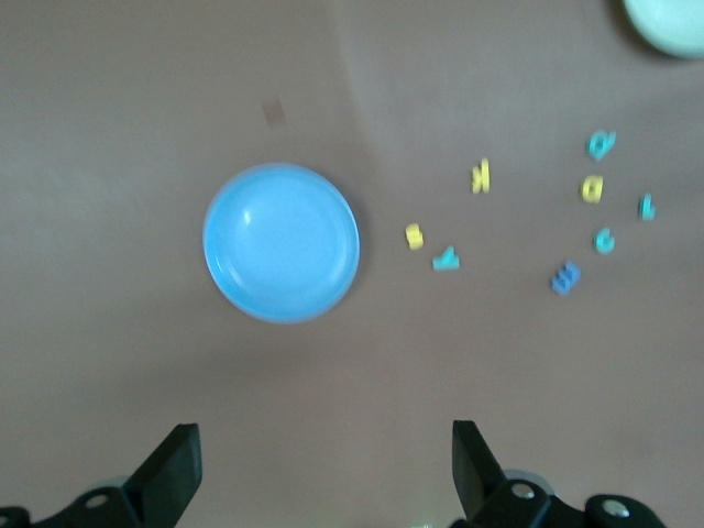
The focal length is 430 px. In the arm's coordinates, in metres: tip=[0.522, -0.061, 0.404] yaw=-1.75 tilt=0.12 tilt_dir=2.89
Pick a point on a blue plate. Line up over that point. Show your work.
Blue plate: pixel (279, 231)
Spot straight below the gripper: (349, 252)
Gap right in the image ~ -0.090 m
Gap up in the image ~ 0.027 m
Image right, in the arm's axes = (cos(yaw), sin(yaw)) = (cos(-1.75), sin(-1.75)) = (-0.178, -0.984)
Image up, in the arm's axes = (-sin(yaw), cos(yaw)) = (0.984, -0.178)
Move = gap right * image right + gap up * image up = -0.090 * (-0.178, -0.984) + 0.027 * (0.984, -0.178) = (0.043, 0.084) m
Goal = tip + move = (0.522, -0.061) + (0.043, 0.084) = (0.565, 0.023) m
Length of the move = sqrt(0.043**2 + 0.084**2) = 0.094 m
Lined up to begin with (within 0.02 m)? 0.094 >= 0.02, so no
